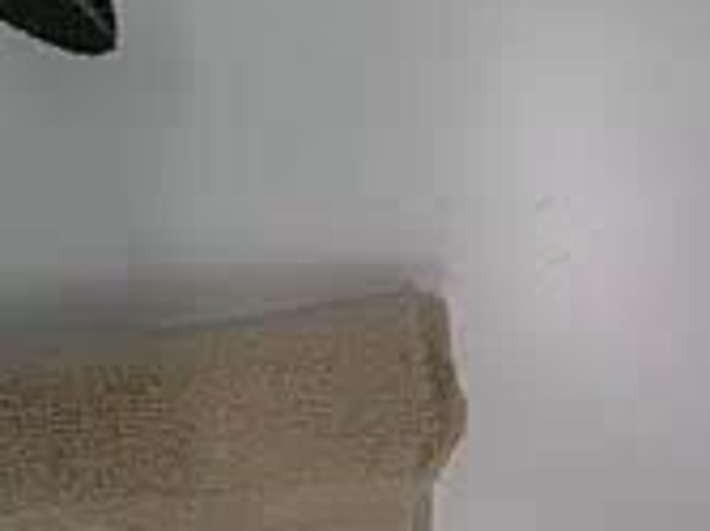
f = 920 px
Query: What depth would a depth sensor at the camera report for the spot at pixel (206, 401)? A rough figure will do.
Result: approximately 0.28 m
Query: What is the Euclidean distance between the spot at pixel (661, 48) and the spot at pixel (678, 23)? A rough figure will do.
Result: approximately 0.01 m
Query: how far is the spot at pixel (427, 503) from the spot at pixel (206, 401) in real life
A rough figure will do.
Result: approximately 0.10 m
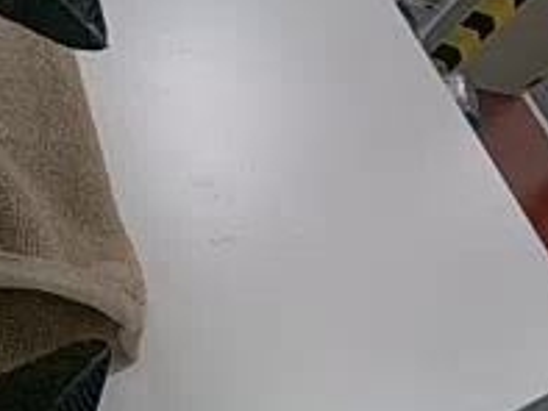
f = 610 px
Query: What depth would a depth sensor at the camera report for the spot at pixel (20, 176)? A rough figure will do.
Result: approximately 0.27 m
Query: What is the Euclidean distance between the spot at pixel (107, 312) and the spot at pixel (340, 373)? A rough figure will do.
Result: approximately 0.13 m
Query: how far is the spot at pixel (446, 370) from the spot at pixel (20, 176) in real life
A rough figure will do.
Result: approximately 0.25 m
